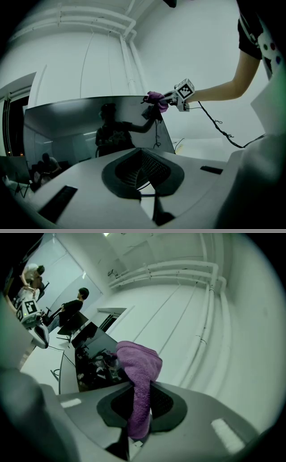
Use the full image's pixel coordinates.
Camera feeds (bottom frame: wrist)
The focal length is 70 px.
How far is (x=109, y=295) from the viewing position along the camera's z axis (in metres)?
2.426

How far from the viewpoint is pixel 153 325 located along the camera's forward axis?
2.300 ft

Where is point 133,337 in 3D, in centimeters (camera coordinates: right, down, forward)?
(-9.6, -11.5, 73.0)

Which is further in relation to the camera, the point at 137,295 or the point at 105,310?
the point at 105,310

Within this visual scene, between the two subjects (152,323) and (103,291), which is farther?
(103,291)

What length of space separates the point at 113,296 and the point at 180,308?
8.528 ft

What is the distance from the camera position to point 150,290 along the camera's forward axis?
1182 millimetres

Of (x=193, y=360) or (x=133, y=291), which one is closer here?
(x=193, y=360)

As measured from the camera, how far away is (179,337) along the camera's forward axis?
0.534 m

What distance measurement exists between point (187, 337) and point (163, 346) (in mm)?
225

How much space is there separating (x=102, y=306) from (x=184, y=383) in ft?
9.830

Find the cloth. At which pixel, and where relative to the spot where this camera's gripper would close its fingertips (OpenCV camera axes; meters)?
(138, 367), offset (0.001, -0.023, -0.006)

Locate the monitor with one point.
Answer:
(93,363)

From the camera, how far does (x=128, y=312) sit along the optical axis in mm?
1021

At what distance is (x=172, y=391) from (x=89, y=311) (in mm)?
3399

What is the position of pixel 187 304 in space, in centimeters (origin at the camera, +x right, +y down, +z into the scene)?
(55.8, -53.8, 66.7)

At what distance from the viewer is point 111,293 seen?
2402 mm

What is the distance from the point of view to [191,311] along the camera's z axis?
605 millimetres

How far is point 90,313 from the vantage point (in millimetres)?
2221
